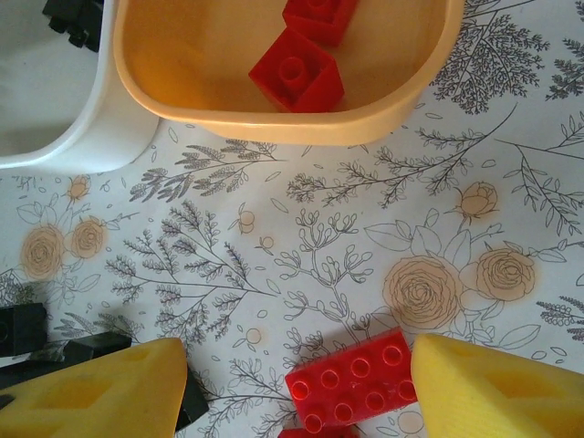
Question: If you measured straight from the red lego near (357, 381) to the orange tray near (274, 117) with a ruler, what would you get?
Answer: They're about 12.8 cm apart.

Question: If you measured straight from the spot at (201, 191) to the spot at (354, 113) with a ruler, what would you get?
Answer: They're about 12.4 cm apart.

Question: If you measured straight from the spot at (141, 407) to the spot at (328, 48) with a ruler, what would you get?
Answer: They're about 20.8 cm apart.

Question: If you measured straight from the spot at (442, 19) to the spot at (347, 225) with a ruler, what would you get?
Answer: They're about 10.7 cm apart.

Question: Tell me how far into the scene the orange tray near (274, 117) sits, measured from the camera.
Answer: Roughly 14.9 cm.

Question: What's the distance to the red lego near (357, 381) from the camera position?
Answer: About 16.9 cm.

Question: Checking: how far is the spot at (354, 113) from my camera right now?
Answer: Maybe 14.0 cm.

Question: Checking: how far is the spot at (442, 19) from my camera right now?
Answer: Its depth is about 14.3 cm.

